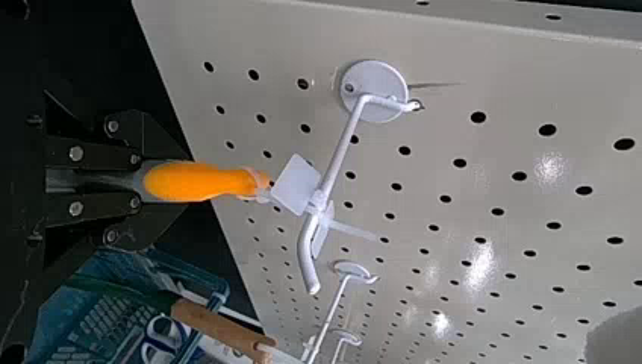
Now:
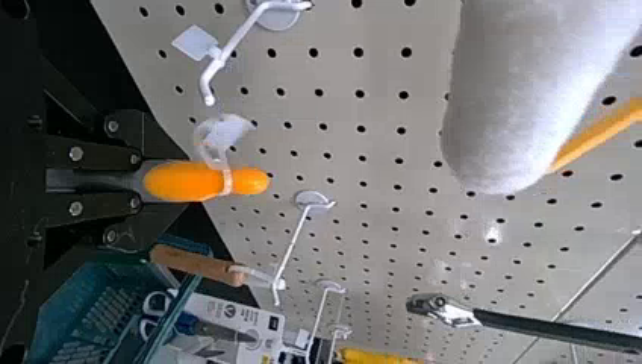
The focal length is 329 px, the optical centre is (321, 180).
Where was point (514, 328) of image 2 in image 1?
out of view
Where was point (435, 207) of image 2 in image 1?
[489, 307]
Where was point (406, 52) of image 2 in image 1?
[519, 176]
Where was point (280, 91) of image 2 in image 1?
[351, 175]
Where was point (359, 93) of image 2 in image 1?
[445, 198]
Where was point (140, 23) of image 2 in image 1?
[203, 76]
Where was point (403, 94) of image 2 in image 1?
[497, 211]
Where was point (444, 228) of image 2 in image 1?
[493, 324]
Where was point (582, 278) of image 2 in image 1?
out of view
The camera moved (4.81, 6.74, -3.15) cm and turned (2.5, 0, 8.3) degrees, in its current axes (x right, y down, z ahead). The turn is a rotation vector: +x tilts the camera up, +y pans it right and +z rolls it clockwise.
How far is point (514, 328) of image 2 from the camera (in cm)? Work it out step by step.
Match in image 1: out of view, so can't triangulate
Estimated depth ~ 22.2 cm
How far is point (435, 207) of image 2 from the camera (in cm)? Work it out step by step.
Match in image 1: (489, 307)
Lens distortion: small
Without the rotation = (489, 307) rotated by (-2.5, 0, -8.3) degrees = (510, 297)
Parallax in y = 297 - 207 = 90 px
Pixels from centre = 297 - 180 = 117 px
Depth = (focal length * move down - pixels from centre * move ahead) / parallax = (329 * 6.74 - 117 * (-3.15)) / 90 = (2217.46 - (-368.55)) / 90 = 2586.01 / 90 = 28.7 cm
